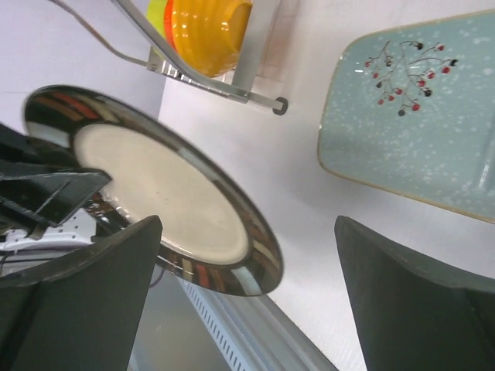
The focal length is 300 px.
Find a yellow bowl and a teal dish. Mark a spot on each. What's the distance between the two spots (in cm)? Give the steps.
Yellow bowl: pixel (209, 27), depth ≈ 32.6 cm
Teal dish: pixel (407, 127), depth ≈ 25.7 cm
Offset in the image plane ≈ 21.8 cm
Depth offset = 32.6 - 25.7 = 6.9 cm
Straight-line distance = sqrt(offset in the image plane^2 + depth offset^2) = sqrt(21.8^2 + 6.9^2) = 22.9 cm
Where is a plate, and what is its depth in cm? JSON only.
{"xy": [219, 243], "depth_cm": 24.5}
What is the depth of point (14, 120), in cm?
67.5
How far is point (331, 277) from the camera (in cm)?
31.7
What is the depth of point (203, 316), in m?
0.521
